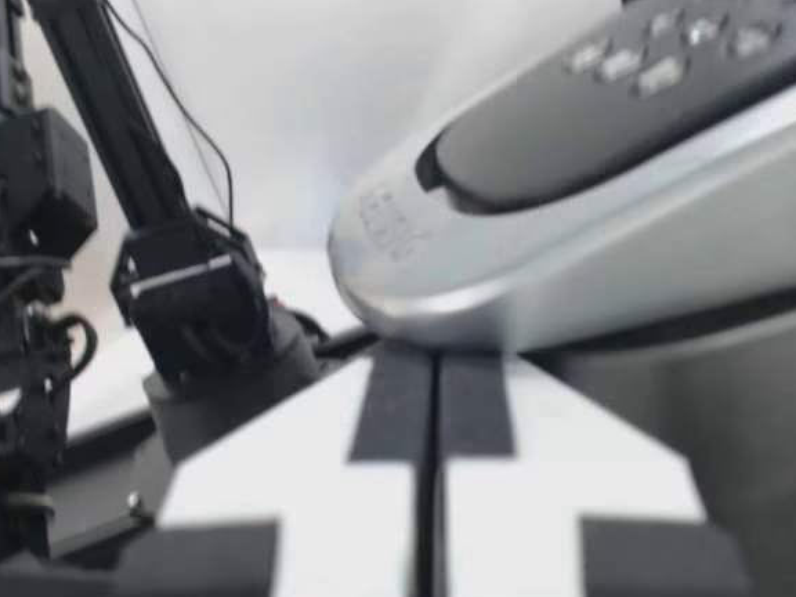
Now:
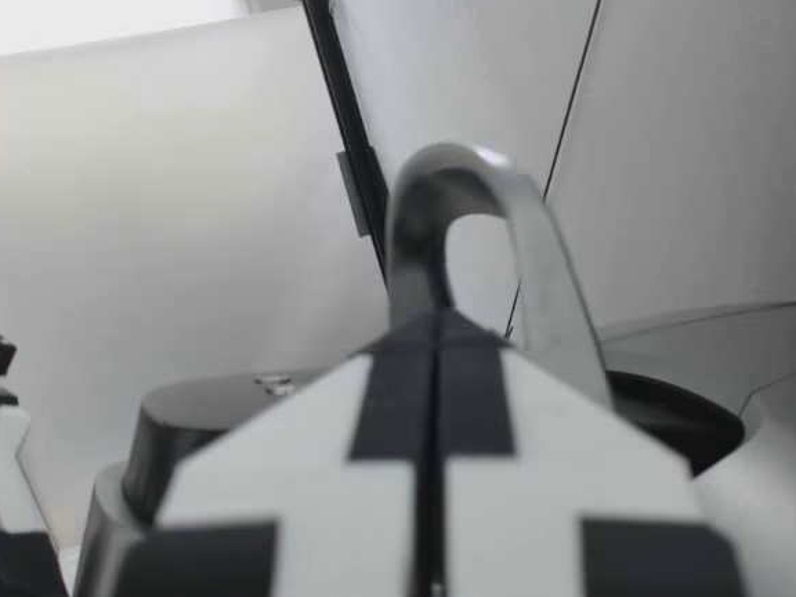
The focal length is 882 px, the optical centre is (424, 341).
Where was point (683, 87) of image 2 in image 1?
out of view
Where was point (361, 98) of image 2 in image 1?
out of view
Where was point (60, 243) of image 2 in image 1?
out of view
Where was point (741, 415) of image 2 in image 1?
out of view
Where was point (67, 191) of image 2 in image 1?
out of view
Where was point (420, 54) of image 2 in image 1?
out of view
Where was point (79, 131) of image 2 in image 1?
out of view
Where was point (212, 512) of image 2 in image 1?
on the gripper
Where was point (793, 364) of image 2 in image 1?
out of view
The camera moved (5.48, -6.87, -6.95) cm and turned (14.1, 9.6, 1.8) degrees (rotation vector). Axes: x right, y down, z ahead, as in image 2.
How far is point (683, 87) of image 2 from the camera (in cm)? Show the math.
In image 1: out of view, so can't triangulate
Depth ≈ 43.1 cm
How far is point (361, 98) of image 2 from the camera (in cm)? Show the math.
In image 1: out of view, so can't triangulate
Depth ≈ 81.3 cm
